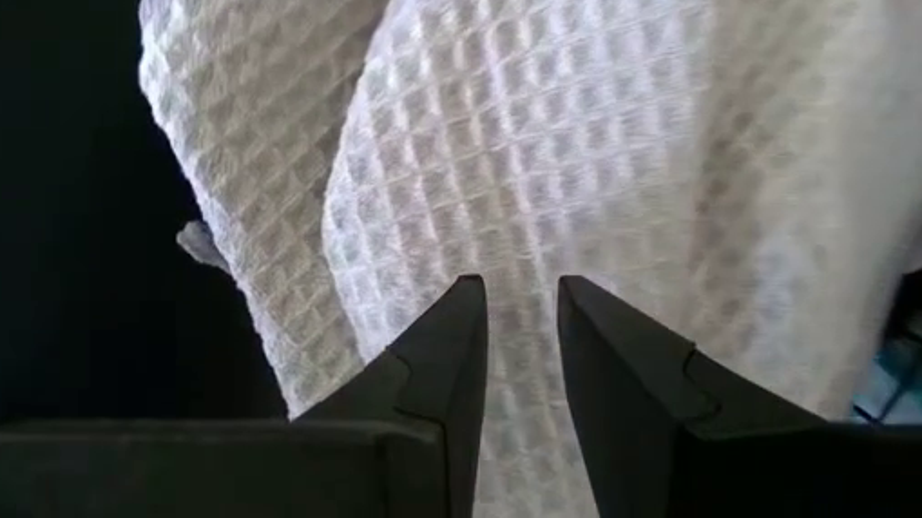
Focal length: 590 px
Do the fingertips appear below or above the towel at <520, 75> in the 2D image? Below
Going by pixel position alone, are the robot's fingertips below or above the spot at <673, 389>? Above
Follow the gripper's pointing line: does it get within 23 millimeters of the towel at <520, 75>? Nope
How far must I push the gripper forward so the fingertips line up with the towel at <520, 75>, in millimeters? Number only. 19
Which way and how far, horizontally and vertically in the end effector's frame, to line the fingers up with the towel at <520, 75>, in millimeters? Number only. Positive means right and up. -1, 39
